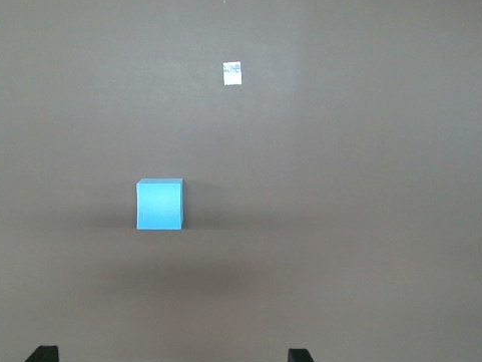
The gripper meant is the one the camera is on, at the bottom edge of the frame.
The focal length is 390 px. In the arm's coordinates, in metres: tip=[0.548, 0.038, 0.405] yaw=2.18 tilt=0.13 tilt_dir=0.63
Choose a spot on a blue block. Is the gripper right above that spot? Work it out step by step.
Blue block: at (161, 206)
Spot straight below the gripper: (191, 191)
Offset right in the picture ≈ -0.037 m
Offset up in the picture ≈ -0.008 m
Picture right, in the arm's axes = (cos(yaw), sin(yaw)) = (cos(2.18), sin(2.18)) = (-0.572, 0.820)
Picture up, in the arm's axes = (-sin(yaw), cos(yaw)) = (-0.820, -0.572)
Move = offset right · picture right + offset up · picture up = -0.037 · (-0.572, 0.820) + (-0.008) · (-0.820, -0.572) = (0.028, -0.026) m
New position = tip + move = (0.548, 0.038) + (0.028, -0.026) = (0.576, 0.012) m
Distance to move = √(0.028² + (-0.026)²) = 0.038 m
Lined up (within 0.02 m)? 0.038 ≥ 0.02, so no
